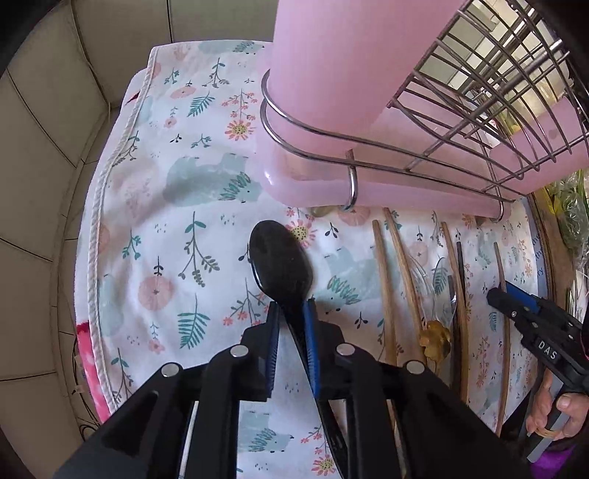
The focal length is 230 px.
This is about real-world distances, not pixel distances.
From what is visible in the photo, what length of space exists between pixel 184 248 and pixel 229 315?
48mm

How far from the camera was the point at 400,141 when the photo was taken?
0.439 ft

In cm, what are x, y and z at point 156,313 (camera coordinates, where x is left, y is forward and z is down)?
(7.9, 11.0, 3.6)

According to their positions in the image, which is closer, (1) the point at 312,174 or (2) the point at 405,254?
(1) the point at 312,174

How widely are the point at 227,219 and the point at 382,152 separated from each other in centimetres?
10.4

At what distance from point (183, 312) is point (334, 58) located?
0.139m

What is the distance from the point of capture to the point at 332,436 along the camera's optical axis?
0.104 m

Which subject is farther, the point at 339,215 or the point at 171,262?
the point at 339,215

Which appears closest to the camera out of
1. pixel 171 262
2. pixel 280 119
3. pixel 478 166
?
pixel 280 119

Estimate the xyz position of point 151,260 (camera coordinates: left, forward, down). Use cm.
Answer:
(8.6, 11.9, 0.6)

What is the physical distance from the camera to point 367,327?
13.6cm

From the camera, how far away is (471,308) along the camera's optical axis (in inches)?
6.11

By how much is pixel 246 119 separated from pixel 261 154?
0.060m

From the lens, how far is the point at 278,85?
0.079 m

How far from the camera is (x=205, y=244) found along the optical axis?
0.128 meters

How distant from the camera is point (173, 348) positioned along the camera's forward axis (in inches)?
4.30

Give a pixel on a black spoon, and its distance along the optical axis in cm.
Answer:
(281, 262), 12.8 cm

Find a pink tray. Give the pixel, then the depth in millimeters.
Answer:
(368,184), 121 millimeters

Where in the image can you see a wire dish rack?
(479,92)

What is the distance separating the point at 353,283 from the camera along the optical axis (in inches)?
5.39
